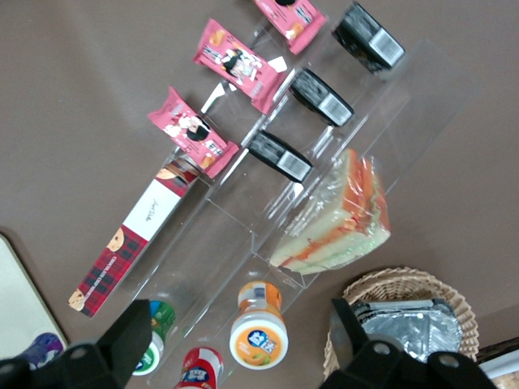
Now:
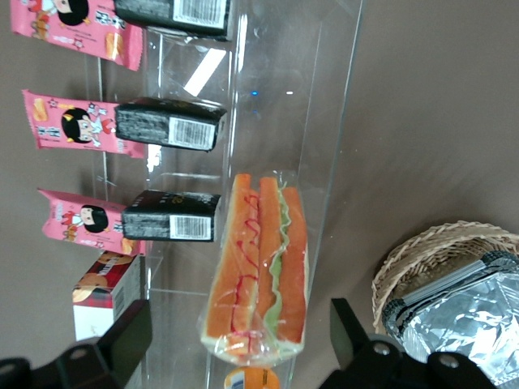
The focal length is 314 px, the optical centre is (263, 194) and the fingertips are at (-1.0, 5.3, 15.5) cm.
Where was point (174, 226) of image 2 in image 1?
[284, 159]
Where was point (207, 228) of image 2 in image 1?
[303, 173]
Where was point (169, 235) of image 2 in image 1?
[277, 163]
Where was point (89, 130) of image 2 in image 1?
[240, 69]
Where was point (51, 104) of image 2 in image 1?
[229, 39]
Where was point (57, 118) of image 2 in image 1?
[225, 50]
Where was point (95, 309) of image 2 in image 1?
[168, 191]
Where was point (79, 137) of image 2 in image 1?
[231, 70]
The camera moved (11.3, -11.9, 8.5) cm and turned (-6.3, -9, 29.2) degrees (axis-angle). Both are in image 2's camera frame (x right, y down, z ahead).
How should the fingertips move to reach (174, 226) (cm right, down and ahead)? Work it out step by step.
Match in image 1: (284, 159)
Lens distortion: small
With the camera's turn undone = (284, 159) rotated by (6.3, 9, -29.2) degrees = (304, 105)
Parallax in x = 304 - 174 = 130 px
Pixels from centre = 304 - 263 = 41 px
Depth = (focal length * move right - pixels from centre * move ahead) / parallax = (314 * 11.3 - 41 * 8.5) / 130 = (3548.2 - 348.5) / 130 = 3199.7 / 130 = 24.6 cm
Right of the camera = (x - centre x) * depth / focal length = (174 - 263) * 24.6 / 314 = -7.0 cm
Down from the camera = (y - centre y) * depth / focal length = (226 - 194) * 24.6 / 314 = 2.5 cm
From the fingertips = (right, down, depth) - fingertips = (-7.0, 2.5, 24.6) - (-1.0, 5.3, 15.5) = (-6.0, -2.8, 9.1) cm
Would the fingertips close on that exact spot? no
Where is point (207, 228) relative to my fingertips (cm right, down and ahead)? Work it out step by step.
Match in image 1: (303, 173)
Lens distortion: small
With the camera's turn undone = (303, 173) rotated by (6.3, 9, -29.2) degrees = (328, 108)
Parallax in x = 328 - 207 = 121 px
Pixels from centre = 328 - 263 = 65 px
Depth = (focal length * move right - pixels from centre * move ahead) / parallax = (314 * 11.3 - 65 * 8.5) / 121 = (3548.2 - 552.5) / 121 = 2995.7 / 121 = 24.8 cm
Right of the camera = (x - centre x) * depth / focal length = (207 - 263) * 24.8 / 314 = -4.4 cm
Down from the camera = (y - centre y) * depth / focal length = (228 - 194) * 24.8 / 314 = 2.7 cm
From the fingertips = (right, down, depth) - fingertips = (-4.4, 2.7, 24.8) - (-1.0, 5.3, 15.5) = (-3.4, -2.6, 9.3) cm
Would the fingertips close on that exact spot? no
